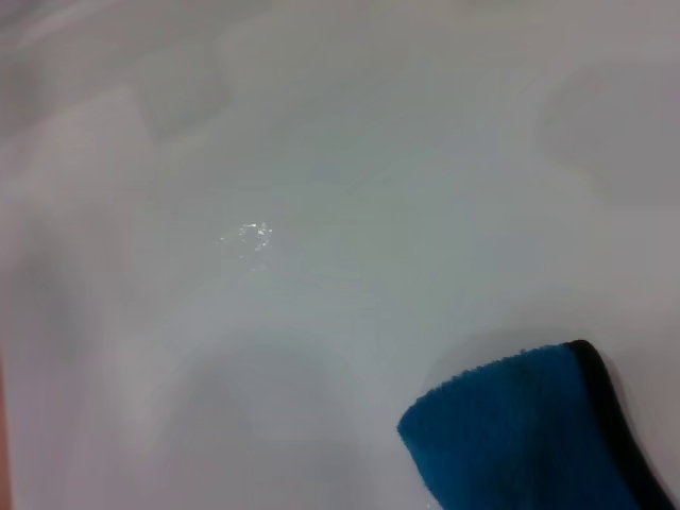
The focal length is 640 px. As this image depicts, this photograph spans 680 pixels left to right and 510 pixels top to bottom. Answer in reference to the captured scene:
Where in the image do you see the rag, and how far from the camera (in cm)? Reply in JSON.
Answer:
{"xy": [521, 436], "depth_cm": 21.4}

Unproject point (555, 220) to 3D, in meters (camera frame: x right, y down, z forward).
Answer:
(0.083, -0.014, 0.258)

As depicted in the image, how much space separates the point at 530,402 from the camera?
21.7 centimetres

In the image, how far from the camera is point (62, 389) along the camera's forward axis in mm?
311

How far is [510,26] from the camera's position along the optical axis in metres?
0.30

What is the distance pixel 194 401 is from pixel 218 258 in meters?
0.07

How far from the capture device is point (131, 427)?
291 mm

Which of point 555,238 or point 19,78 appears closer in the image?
point 555,238

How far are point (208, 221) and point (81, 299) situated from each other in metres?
0.08

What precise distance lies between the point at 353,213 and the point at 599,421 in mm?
132

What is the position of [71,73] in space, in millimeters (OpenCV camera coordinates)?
(-165, -110, 390)

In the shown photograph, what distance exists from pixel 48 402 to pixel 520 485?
0.22 meters

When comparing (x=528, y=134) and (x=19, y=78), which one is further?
(x=19, y=78)

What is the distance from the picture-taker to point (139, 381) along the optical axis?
29.7cm

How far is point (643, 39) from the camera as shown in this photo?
0.27 meters

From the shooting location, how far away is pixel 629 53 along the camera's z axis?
0.28 metres

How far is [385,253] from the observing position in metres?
0.28
